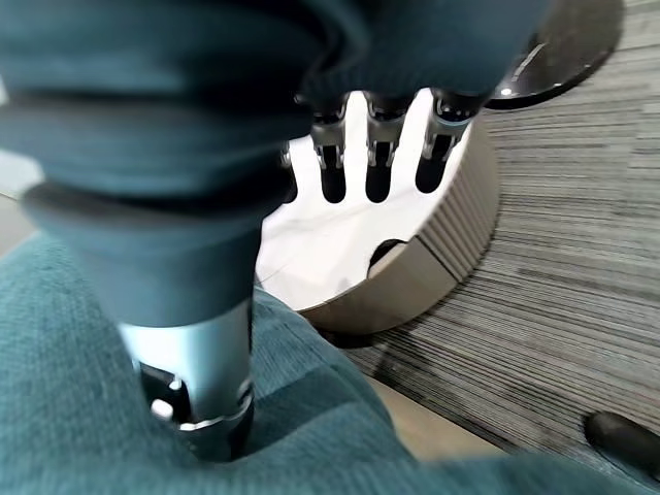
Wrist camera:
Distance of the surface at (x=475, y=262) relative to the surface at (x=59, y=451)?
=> 65.2 centimetres
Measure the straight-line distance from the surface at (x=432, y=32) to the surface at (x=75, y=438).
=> 14.1 centimetres
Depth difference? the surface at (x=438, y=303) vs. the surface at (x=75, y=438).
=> 56.7 centimetres
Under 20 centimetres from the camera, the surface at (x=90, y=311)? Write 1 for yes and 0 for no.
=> 1
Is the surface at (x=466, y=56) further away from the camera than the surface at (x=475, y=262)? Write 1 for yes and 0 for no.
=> 0
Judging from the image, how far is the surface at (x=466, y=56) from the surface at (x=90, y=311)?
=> 14.5 centimetres
